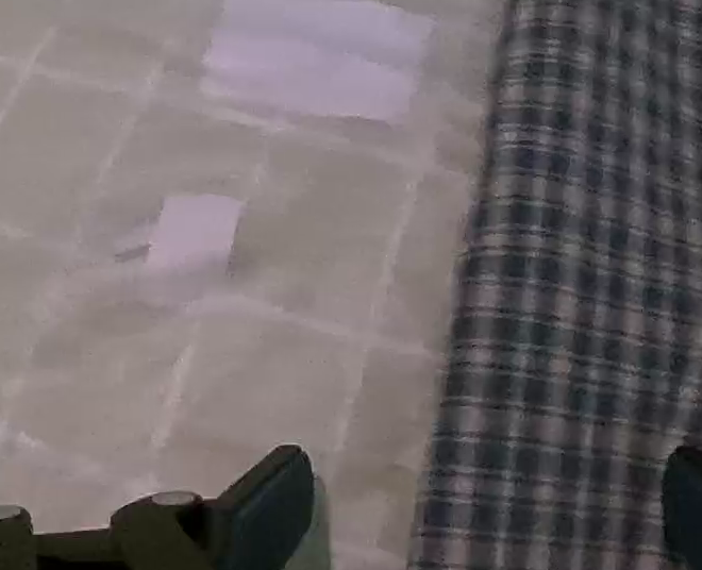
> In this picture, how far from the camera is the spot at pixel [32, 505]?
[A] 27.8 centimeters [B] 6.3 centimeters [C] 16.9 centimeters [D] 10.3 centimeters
[C]
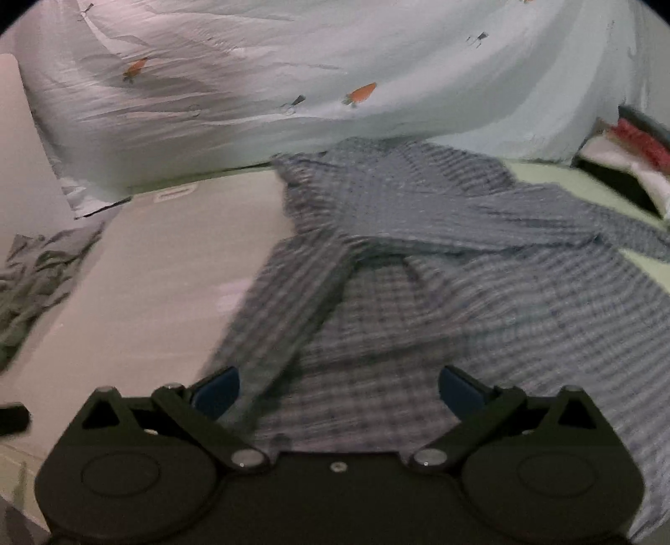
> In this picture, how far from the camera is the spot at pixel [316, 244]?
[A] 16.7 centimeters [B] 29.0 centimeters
[B]
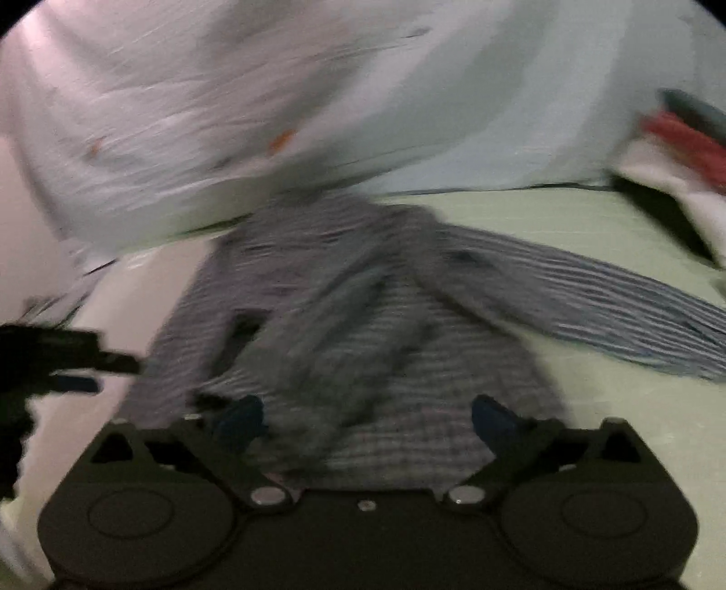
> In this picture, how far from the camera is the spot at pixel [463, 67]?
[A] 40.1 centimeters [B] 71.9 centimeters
[A]
